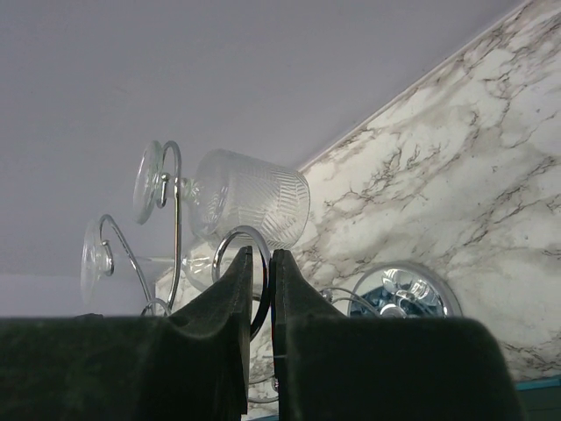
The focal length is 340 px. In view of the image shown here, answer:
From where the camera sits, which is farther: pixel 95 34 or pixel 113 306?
pixel 113 306

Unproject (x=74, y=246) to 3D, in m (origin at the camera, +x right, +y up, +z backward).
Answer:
(-0.473, -0.075, -0.774)

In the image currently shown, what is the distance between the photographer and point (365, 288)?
479 mm

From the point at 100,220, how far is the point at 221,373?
0.703m

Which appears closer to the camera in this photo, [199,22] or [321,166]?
[199,22]

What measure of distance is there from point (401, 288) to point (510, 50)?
31.6 centimetres

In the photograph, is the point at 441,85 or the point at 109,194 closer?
the point at 441,85

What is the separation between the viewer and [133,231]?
76.1cm

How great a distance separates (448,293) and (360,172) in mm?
219

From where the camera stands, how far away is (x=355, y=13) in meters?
0.396

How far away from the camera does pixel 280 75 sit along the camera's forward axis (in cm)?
45.8

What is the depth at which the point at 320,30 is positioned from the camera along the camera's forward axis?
409 millimetres

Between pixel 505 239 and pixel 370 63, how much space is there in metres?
0.279

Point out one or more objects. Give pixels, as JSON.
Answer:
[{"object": "ribbed glass", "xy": [249, 206]}]

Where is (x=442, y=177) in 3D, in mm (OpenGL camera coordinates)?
(202, 45, -435)

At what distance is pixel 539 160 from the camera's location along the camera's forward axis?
1.181 feet

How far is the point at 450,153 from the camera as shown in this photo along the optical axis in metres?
0.434

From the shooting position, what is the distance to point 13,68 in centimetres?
38.8
